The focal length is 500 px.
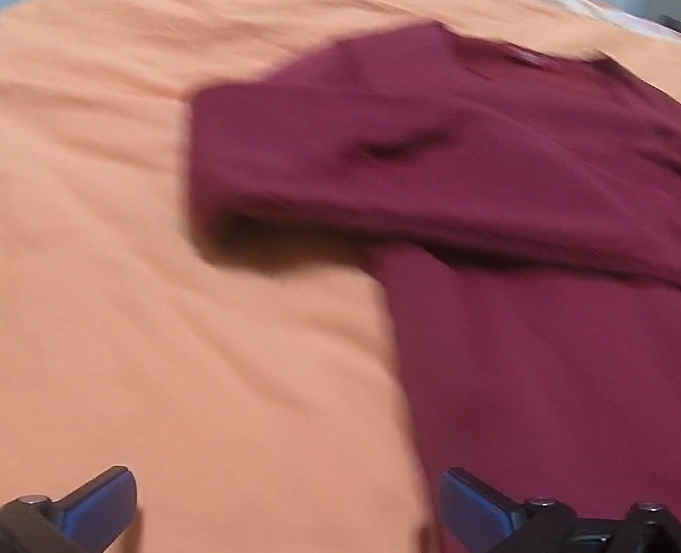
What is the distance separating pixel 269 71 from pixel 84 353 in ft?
0.798

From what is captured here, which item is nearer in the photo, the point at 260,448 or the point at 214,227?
the point at 260,448

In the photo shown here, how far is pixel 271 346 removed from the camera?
0.219 metres

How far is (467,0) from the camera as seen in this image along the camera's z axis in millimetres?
492

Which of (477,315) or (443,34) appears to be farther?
(443,34)

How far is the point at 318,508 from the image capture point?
6.82 inches

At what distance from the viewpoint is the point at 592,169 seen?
1.038 ft

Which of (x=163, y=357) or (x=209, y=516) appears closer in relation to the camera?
(x=209, y=516)

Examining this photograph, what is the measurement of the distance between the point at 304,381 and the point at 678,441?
183mm

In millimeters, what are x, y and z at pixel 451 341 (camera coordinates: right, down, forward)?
(49, 28, 219)

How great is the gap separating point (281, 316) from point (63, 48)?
13.82 inches

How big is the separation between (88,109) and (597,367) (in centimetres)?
36.3

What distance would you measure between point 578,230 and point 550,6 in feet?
1.493

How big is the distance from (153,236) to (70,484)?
0.133m

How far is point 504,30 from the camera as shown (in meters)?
0.458

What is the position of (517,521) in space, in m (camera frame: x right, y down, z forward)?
(0.040, 0.051, 0.095)

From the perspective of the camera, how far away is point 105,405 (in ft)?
0.623

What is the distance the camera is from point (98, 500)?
107 mm

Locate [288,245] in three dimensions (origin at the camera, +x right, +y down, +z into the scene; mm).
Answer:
(-26, -16, 256)

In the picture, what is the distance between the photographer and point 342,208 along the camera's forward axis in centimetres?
24.5

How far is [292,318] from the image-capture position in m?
0.230

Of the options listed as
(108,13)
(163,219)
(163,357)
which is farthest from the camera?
(108,13)

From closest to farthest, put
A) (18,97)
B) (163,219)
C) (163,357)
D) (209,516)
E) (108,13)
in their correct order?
(209,516)
(163,357)
(163,219)
(18,97)
(108,13)
